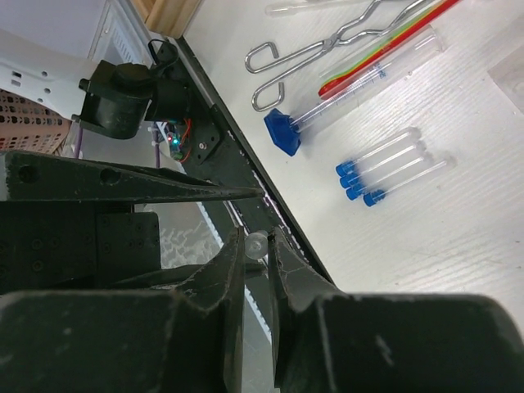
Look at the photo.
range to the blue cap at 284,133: 0.335 metres.
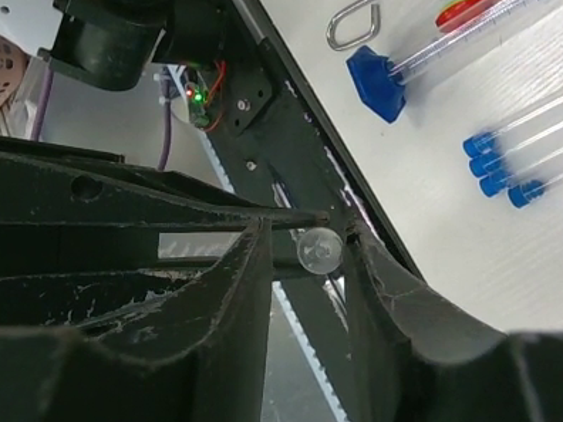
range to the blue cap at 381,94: 0.359 metres.
